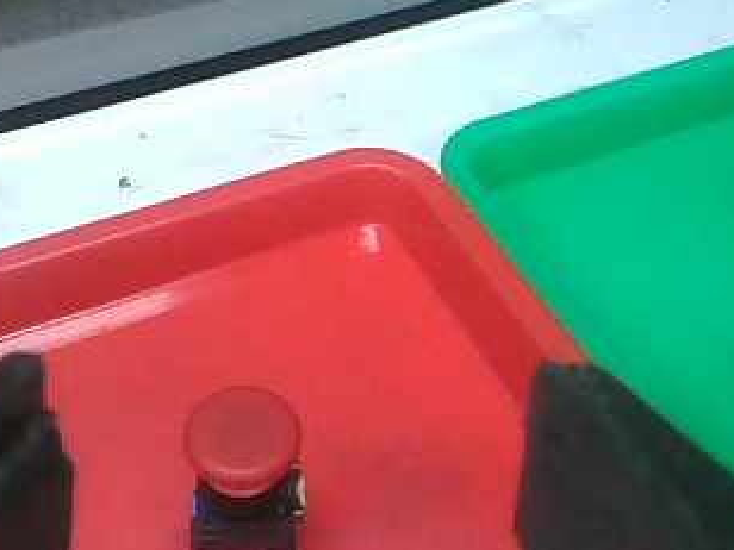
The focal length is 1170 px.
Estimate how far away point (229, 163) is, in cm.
59.1
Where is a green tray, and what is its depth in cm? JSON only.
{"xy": [675, 205], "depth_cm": 57.2}
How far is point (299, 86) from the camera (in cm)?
64.1
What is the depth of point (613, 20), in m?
0.692
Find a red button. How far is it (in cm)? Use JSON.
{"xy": [241, 432], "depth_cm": 37.7}
